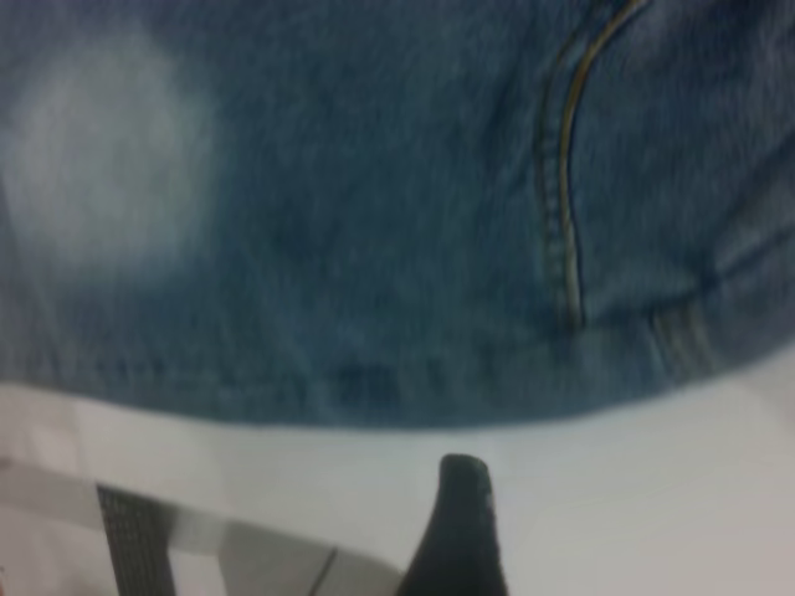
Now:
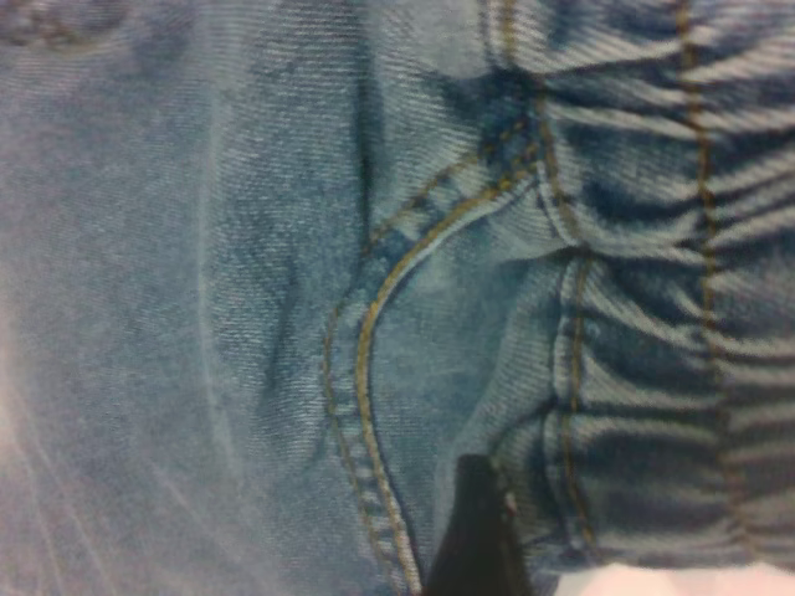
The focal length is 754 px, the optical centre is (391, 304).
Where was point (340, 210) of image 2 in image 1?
out of view
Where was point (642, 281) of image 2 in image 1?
out of view
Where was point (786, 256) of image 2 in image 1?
out of view
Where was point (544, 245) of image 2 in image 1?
out of view
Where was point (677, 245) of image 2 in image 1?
out of view
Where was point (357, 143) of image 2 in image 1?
out of view
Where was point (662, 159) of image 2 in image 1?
out of view
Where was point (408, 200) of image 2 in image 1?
out of view
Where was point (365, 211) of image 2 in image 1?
out of view
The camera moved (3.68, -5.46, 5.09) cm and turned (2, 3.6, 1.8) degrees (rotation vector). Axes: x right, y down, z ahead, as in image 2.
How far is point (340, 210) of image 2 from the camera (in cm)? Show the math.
Same point in image 1: out of view, so can't triangulate
Estimated depth ≈ 13.9 cm
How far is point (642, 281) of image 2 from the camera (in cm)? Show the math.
Same point in image 1: out of view, so can't triangulate
Estimated depth ≈ 11.9 cm
